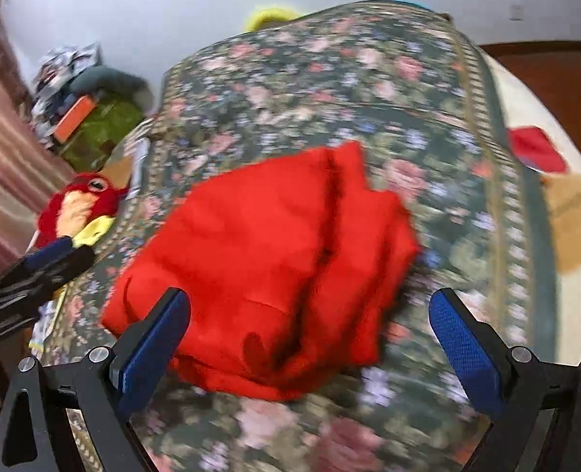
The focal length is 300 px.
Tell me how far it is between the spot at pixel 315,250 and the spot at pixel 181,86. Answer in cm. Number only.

60.6

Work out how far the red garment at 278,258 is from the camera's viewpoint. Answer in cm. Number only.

22.9

